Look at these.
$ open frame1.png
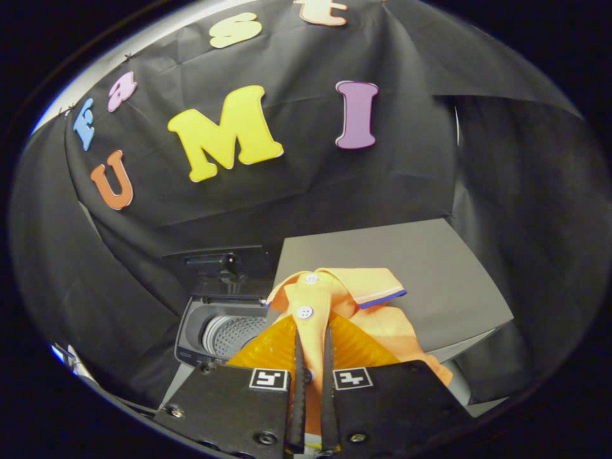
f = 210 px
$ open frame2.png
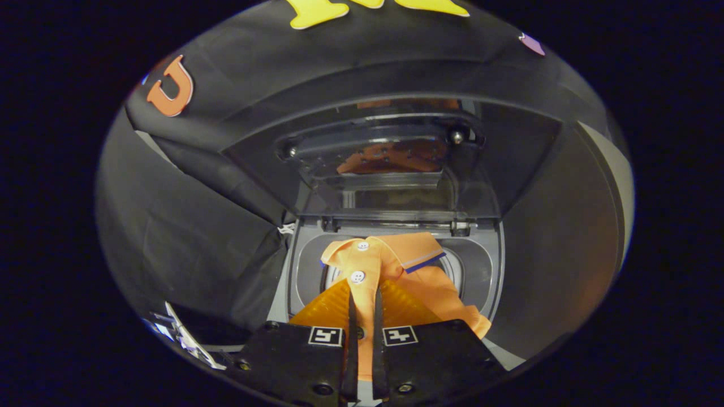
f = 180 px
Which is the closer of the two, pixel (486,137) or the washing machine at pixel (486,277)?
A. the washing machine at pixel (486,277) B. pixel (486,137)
B. pixel (486,137)
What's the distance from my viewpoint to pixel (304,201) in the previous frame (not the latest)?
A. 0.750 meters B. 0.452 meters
A. 0.750 meters
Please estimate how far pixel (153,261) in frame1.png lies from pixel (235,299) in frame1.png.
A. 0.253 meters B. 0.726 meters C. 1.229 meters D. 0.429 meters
B. 0.726 meters
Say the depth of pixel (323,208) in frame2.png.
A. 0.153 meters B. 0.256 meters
B. 0.256 meters
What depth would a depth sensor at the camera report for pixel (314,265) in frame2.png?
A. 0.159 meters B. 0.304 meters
B. 0.304 meters
